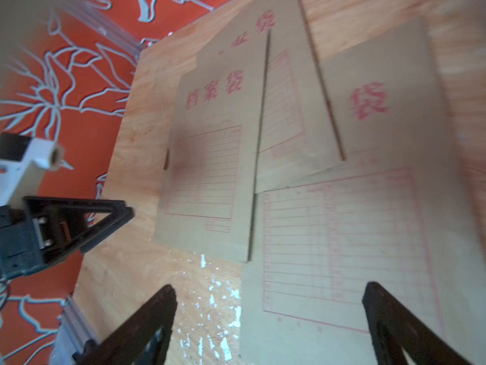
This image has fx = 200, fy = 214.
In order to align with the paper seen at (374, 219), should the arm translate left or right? Right
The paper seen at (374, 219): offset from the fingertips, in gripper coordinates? 10.1 cm to the right; 3.5 cm down; 9.9 cm forward
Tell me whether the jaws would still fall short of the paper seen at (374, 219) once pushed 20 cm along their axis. No
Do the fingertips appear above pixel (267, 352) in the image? Yes
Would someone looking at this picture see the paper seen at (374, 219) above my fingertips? Yes
